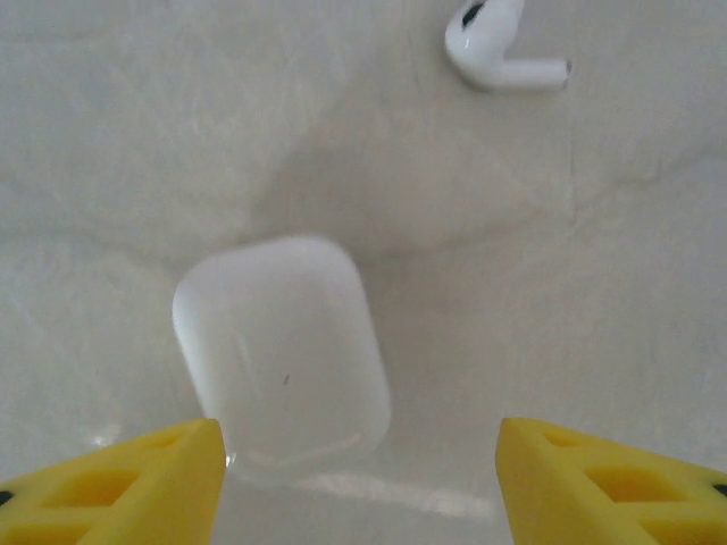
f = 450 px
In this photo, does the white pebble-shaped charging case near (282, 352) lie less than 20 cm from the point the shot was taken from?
Yes

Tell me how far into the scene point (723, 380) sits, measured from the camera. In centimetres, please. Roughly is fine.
14 cm from the camera.

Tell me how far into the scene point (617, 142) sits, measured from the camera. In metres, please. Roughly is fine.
0.12 m.

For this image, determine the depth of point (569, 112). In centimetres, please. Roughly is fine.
That's 12 cm.

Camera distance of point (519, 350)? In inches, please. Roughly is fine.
Around 5 in.

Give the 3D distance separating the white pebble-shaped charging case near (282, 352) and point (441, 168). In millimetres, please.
Around 61 mm, point to point.

